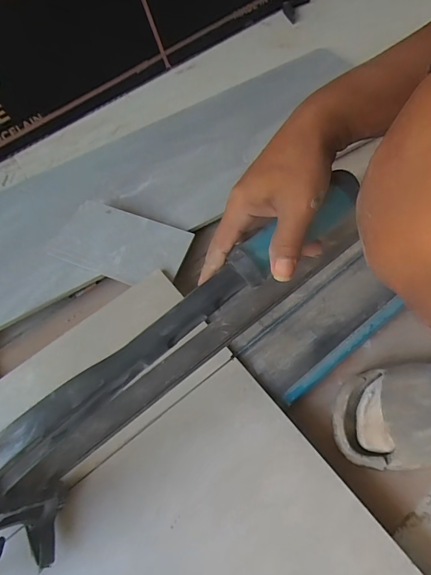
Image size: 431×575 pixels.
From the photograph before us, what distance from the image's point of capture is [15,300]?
57.2cm

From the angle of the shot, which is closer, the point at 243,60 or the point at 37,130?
the point at 37,130

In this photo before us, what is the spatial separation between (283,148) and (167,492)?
36.1 cm

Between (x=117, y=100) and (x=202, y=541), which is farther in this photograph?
(x=117, y=100)

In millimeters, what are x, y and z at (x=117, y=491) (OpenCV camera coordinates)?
(-107, 222, 407)

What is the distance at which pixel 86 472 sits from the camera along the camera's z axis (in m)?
0.424

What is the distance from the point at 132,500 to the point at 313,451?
201 millimetres

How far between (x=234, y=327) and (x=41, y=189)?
512 millimetres

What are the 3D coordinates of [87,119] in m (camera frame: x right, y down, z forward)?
(-0.285, -0.374, 0.834)

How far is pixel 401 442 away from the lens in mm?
394

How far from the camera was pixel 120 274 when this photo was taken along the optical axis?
0.555 metres

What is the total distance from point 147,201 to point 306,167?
1.325ft

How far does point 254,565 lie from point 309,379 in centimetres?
19.7

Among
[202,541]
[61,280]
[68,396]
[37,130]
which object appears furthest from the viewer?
[37,130]

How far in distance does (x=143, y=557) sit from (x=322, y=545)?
7.03 inches

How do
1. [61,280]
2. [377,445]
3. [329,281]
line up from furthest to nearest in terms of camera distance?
[61,280] > [329,281] > [377,445]

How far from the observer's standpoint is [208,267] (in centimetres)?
31.7

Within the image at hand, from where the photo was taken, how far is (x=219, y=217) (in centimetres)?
59.8

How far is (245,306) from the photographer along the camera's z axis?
1.278 ft

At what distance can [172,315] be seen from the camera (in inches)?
11.91

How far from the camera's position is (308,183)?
0.271 meters

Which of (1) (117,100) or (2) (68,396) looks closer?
(2) (68,396)

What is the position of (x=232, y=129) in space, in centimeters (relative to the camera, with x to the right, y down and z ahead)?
(3.3, -31.4, 74.3)
